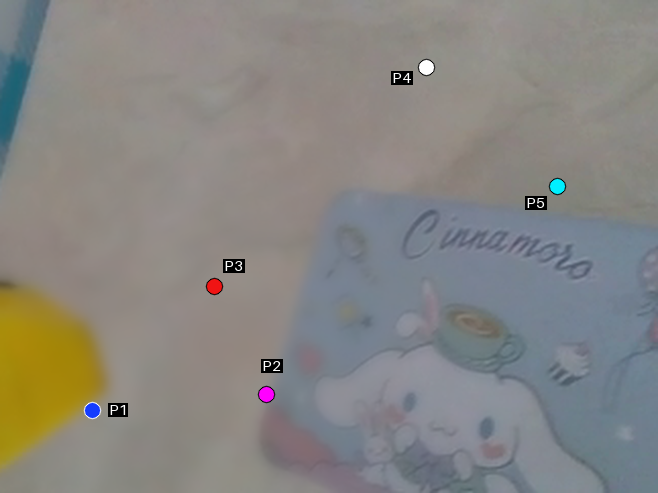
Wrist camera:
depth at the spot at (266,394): 465 millimetres
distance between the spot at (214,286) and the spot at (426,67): 189 millimetres
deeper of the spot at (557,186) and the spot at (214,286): the spot at (214,286)
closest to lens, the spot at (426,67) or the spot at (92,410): the spot at (426,67)
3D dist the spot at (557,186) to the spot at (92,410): 356 millimetres
